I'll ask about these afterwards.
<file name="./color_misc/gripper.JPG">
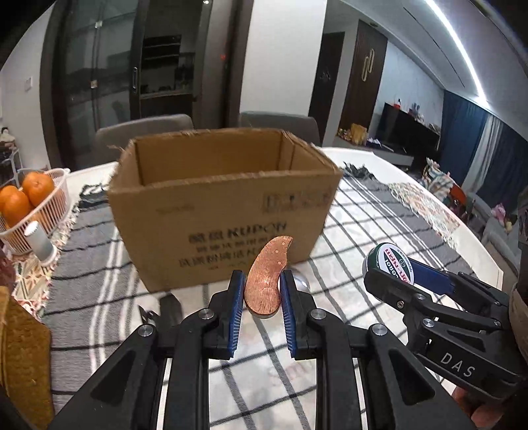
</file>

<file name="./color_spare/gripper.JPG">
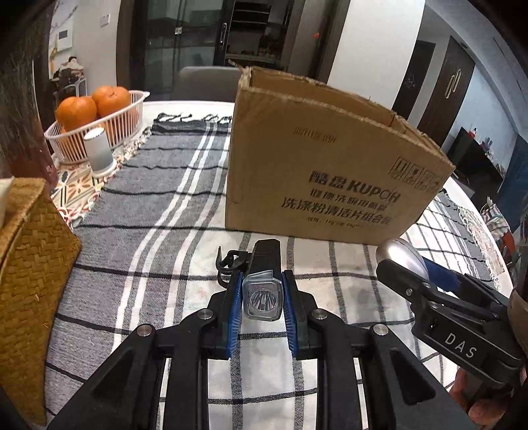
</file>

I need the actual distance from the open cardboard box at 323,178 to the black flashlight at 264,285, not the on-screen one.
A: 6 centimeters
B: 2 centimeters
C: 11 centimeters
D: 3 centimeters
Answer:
C
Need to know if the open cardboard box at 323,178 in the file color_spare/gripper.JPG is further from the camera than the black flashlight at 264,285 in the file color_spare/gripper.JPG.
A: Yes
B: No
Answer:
A
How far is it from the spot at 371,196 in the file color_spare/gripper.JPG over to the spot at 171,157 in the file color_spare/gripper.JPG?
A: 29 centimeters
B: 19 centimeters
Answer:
A
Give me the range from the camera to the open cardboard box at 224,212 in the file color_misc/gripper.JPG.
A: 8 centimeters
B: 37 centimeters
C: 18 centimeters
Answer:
C
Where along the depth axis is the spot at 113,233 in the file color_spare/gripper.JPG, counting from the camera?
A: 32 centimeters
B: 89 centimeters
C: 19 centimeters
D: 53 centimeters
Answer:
C
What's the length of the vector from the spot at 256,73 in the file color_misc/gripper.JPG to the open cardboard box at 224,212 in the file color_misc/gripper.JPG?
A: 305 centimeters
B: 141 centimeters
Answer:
B
